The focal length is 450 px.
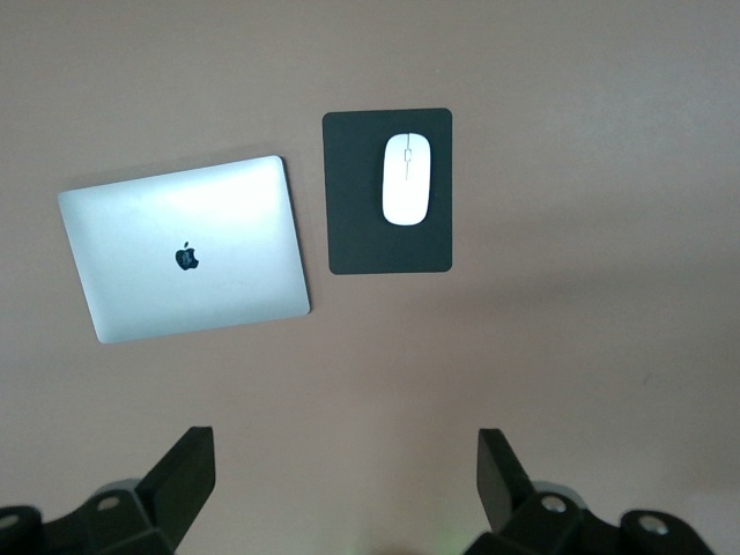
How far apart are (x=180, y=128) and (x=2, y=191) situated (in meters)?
0.26

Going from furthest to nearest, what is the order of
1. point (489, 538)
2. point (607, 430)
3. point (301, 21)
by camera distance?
1. point (607, 430)
2. point (301, 21)
3. point (489, 538)

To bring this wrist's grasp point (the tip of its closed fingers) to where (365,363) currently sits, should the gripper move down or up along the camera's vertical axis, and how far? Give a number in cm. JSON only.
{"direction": "down", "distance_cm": 5.2}

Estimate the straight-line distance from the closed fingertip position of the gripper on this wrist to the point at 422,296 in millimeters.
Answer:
455

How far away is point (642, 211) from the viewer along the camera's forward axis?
58.2 centimetres

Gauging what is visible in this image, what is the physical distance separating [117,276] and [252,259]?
190mm

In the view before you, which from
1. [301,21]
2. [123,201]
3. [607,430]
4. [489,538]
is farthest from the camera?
[607,430]

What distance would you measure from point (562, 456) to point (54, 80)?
857mm

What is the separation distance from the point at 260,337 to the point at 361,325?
142mm

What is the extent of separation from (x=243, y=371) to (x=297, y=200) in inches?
10.00

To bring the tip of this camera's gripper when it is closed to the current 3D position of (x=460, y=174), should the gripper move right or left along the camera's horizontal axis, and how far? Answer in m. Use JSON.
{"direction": "right", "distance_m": 0.123}

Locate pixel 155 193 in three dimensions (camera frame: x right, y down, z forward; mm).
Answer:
(-285, -116, 583)

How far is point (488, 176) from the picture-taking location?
1.897 feet

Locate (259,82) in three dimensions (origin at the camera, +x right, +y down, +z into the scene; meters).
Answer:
(-0.144, -0.252, 0.561)

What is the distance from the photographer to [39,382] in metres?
0.65

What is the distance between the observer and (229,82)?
562mm

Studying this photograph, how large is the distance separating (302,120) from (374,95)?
0.10m

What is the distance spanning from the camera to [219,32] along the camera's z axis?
551 millimetres

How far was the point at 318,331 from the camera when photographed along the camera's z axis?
2.043ft

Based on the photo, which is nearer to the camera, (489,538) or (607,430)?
(489,538)

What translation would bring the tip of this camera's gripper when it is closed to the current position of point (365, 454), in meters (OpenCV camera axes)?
(-0.001, 0.192, 0.494)

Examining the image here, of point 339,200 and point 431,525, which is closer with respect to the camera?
point 339,200

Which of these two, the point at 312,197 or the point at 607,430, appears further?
the point at 607,430

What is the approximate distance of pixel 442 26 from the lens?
1.787 ft

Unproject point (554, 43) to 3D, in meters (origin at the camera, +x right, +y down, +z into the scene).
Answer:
(0.222, -0.294, 0.546)

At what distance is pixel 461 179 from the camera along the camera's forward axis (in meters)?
0.58

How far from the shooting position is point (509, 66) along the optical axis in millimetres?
552
